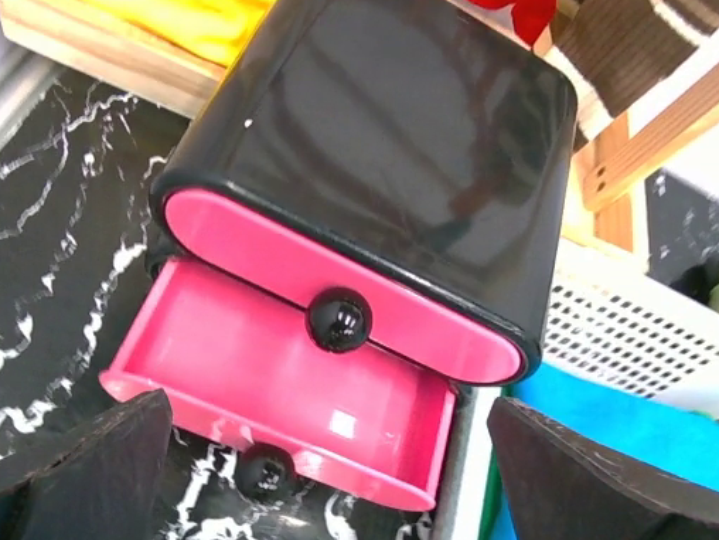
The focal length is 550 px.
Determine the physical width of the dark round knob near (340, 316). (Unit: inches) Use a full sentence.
The dark round knob near (340, 316) measures 1.1 inches across.
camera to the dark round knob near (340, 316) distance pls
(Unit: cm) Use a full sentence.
The distance from the camera to the dark round knob near (340, 316) is 24.0 centimeters.
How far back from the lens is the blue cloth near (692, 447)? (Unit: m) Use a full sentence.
The blue cloth near (692, 447) has a depth from the camera of 0.373 meters.
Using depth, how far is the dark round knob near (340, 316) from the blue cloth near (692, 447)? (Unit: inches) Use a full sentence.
A string stretched from the dark round knob near (340, 316) to the blue cloth near (692, 447) would measure 11.3 inches.
